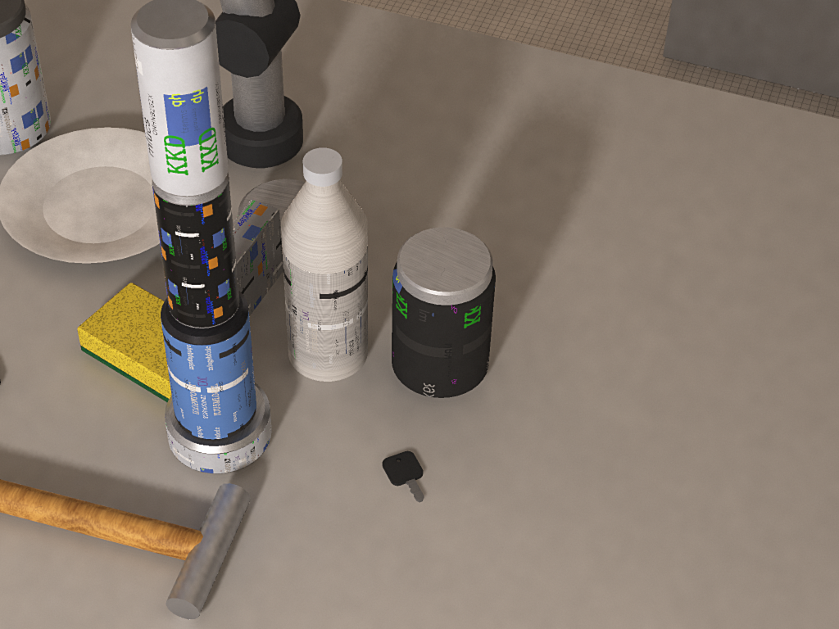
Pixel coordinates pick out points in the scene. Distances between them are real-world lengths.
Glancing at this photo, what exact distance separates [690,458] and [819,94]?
164.2 centimetres

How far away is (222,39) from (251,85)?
0.059 m

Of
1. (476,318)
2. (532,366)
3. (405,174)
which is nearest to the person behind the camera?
(476,318)

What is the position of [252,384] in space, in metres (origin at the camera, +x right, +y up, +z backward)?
(-0.131, -0.055, -1.265)

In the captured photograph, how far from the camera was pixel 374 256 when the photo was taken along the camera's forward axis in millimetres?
1470

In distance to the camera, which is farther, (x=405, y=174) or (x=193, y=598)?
(x=405, y=174)

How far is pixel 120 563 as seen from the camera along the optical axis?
123.9 centimetres

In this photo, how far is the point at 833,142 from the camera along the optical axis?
159.2 centimetres

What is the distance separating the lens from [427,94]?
5.343 ft

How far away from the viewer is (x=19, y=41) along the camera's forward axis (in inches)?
57.87

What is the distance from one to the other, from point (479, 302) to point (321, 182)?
0.163 meters

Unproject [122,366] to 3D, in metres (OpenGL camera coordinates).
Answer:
(-0.250, -0.044, -1.356)

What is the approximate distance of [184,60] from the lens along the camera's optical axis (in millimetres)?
1006

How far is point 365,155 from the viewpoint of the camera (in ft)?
5.132

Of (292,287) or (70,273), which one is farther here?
(70,273)

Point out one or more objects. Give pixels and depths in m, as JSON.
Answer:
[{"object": "key", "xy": [405, 472], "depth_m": 1.301}, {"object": "can", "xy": [180, 96], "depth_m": 1.026}]

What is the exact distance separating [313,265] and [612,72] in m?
0.529

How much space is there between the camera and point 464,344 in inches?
51.46
